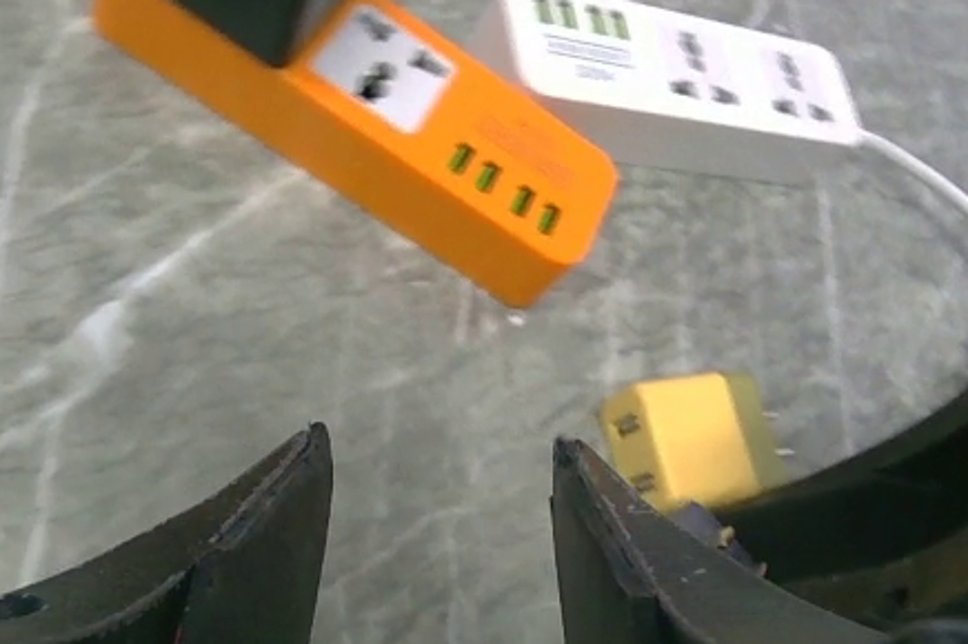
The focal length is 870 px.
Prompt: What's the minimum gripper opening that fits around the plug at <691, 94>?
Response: Approx. 5.7 cm.

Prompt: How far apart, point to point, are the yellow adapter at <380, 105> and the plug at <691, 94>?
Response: Approx. 12.3 cm.

